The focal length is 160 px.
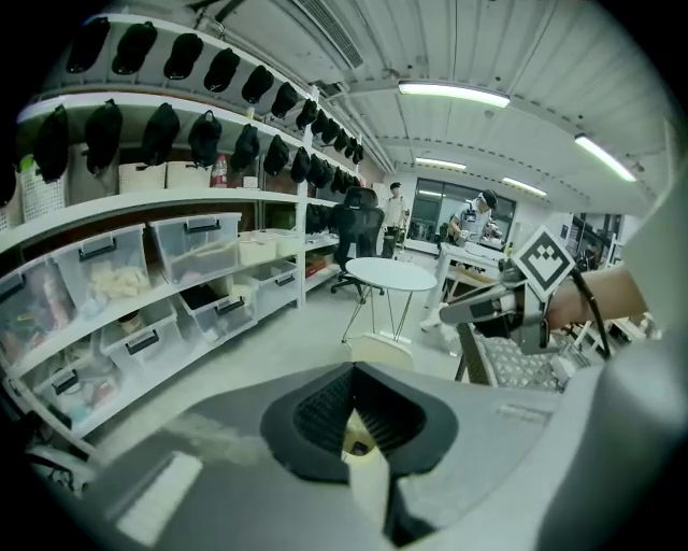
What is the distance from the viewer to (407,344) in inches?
48.80

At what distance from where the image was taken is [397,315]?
1.616 meters

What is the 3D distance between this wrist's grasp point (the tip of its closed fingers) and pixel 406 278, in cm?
73.5

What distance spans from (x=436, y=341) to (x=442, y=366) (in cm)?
28.3

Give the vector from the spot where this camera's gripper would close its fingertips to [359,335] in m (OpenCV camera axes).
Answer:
(0.090, 0.409, 1.187)

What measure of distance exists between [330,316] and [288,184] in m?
1.565

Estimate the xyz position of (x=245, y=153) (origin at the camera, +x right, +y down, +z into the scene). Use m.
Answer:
(-0.529, -0.655, 0.630)

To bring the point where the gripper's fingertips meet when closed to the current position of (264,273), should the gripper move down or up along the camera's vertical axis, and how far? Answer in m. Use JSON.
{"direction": "up", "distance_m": 0.094}

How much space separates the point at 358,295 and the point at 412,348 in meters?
0.898

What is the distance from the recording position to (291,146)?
37.39 inches

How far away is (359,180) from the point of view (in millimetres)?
2023

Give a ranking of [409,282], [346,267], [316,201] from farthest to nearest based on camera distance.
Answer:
[316,201] > [346,267] > [409,282]

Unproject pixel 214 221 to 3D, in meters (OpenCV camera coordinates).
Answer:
(-0.609, -0.267, 0.593)

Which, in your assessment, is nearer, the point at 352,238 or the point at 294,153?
the point at 294,153

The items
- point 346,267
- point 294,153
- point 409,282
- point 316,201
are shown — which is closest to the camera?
point 409,282

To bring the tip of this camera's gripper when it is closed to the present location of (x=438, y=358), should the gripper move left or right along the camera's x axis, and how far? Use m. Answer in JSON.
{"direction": "right", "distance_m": 0.701}

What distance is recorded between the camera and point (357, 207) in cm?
139.7

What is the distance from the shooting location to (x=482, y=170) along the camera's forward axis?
9.478ft

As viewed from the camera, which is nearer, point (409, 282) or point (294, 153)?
point (409, 282)

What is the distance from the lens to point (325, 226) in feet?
4.972

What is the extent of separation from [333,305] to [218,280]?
107.7cm

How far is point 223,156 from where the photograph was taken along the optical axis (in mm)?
666

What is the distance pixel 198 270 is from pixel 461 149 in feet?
14.559

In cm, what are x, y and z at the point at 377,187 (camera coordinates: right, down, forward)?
(80.5, -246.1, 396.1)

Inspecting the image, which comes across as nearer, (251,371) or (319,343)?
(251,371)

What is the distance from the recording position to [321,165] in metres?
1.178

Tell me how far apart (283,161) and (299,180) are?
0.239 m
